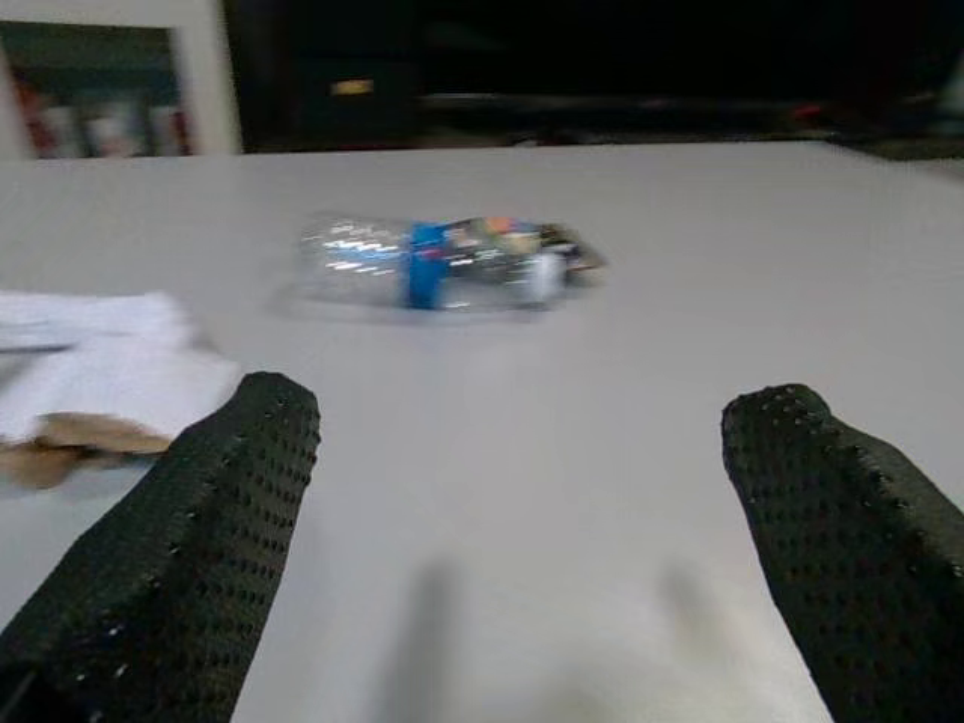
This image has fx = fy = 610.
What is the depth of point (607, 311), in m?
0.369
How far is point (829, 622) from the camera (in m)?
0.074
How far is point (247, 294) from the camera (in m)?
0.359
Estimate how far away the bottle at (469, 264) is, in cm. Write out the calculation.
Actual size ≈ 15.4 cm
Edge pixels: (298, 259), (565, 267)
Size in pixels = √((565 − 298)² + (267 − 259)²) = 267 px
Depth = focal length × actual size / size in pixels = 610 × 15.4 / 267 = 35.2 cm
